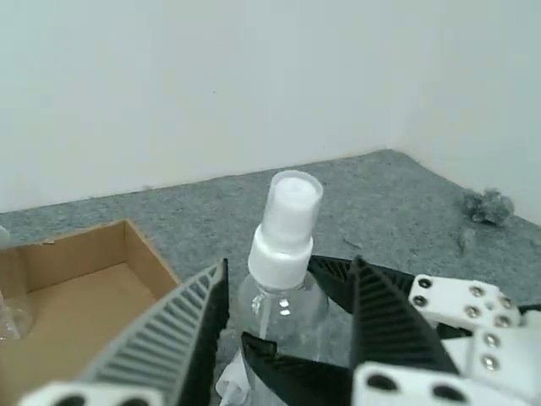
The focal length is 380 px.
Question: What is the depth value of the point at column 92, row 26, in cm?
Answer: 42.9 centimetres

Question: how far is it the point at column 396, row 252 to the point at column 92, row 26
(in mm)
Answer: 463 millimetres

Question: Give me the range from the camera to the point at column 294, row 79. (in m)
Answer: 0.599 metres

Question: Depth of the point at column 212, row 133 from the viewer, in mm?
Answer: 585 millimetres

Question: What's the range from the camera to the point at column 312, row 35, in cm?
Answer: 56.9 centimetres

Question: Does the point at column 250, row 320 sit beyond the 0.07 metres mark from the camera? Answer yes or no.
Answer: yes

